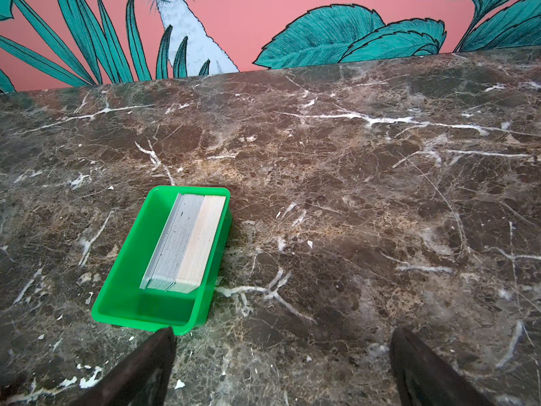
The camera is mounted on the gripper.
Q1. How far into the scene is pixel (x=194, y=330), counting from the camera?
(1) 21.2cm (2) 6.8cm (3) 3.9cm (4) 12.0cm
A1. (1) 21.2cm

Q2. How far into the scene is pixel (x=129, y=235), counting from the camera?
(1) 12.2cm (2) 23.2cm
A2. (2) 23.2cm

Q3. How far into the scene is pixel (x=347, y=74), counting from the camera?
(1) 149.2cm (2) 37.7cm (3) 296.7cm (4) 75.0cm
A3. (2) 37.7cm

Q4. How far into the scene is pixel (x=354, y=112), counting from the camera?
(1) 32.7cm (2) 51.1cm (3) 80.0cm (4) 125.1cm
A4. (1) 32.7cm

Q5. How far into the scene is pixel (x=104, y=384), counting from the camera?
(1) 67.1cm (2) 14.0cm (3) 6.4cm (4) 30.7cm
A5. (3) 6.4cm

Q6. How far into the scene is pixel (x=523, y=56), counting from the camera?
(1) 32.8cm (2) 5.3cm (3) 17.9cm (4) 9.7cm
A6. (1) 32.8cm

